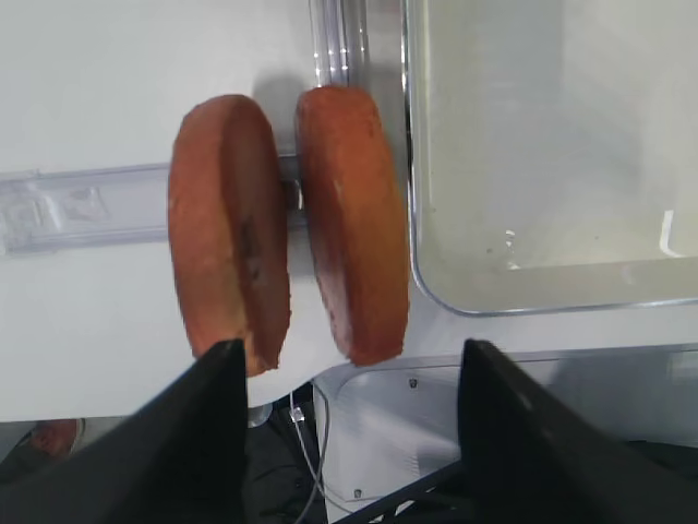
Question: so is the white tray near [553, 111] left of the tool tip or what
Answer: No

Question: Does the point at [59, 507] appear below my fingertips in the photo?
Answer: Yes

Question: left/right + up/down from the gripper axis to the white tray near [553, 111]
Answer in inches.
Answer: Right 3.3 in, up 1.5 in

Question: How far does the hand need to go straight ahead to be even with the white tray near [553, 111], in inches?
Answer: Approx. 4.8 in

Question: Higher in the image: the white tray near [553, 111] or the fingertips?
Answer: The white tray near [553, 111]

